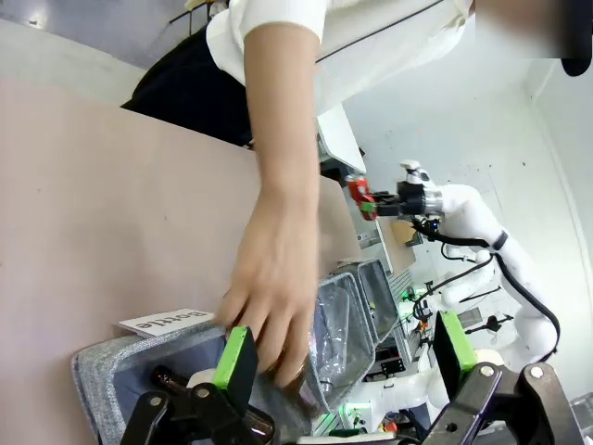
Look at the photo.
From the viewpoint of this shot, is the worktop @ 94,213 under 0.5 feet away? no
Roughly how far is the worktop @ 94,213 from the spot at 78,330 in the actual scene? about 0.5 feet
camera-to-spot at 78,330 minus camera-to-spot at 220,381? about 0.6 feet
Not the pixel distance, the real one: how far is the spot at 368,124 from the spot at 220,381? about 13.1 feet
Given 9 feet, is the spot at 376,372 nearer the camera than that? yes
